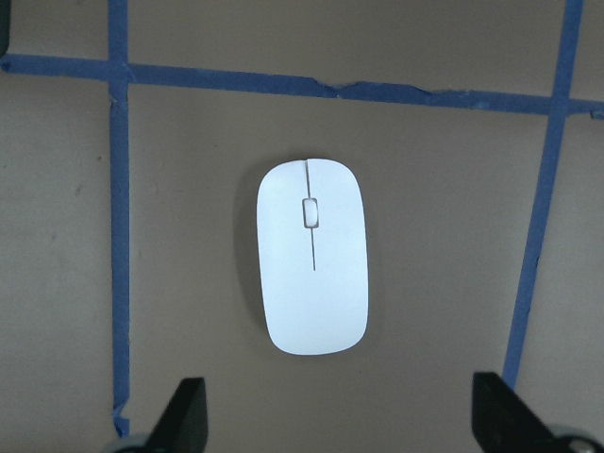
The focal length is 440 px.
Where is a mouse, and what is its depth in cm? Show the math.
Position in the image: (309, 207)
Edge pixels: (306, 160), (319, 354)
Size in the image = sqrt((319 - 306)^2 + (354 - 160)^2) = 194 px
Physical size ≈ 11.1 cm
Depth = focal length * physical size / size in the image = 440 * 11.1 / 194 = 25.2 cm
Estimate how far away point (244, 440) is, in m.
0.279
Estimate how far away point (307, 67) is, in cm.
23.3
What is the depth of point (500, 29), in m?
0.234
